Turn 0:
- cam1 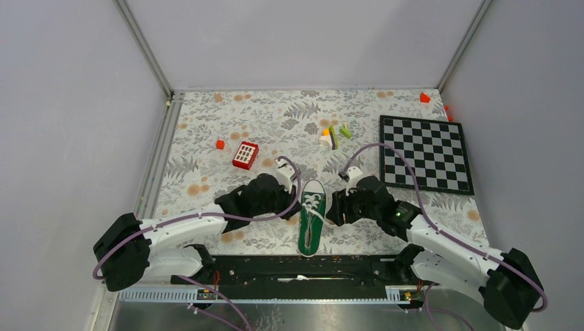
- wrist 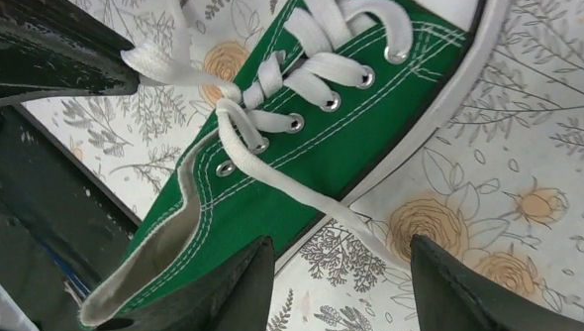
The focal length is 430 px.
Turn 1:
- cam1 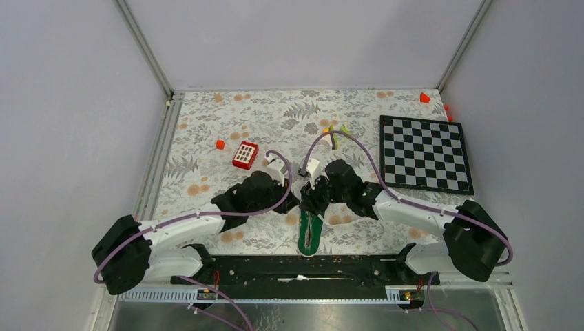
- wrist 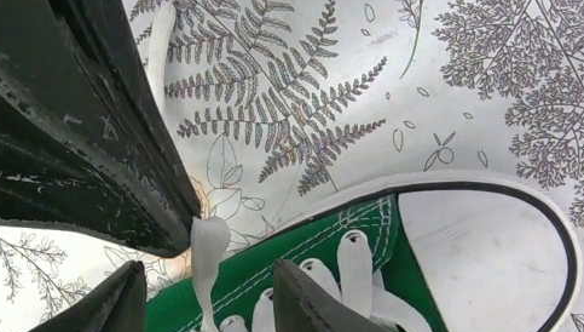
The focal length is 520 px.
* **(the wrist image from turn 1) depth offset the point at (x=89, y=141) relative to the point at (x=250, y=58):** -159 millimeters
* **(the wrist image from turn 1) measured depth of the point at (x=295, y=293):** 112 millimeters
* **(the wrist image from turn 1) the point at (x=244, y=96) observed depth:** 247 millimeters
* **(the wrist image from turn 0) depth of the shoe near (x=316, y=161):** 193 millimeters
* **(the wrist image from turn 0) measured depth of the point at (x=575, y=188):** 173 millimeters
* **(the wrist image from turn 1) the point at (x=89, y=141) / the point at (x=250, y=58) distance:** 166 millimeters
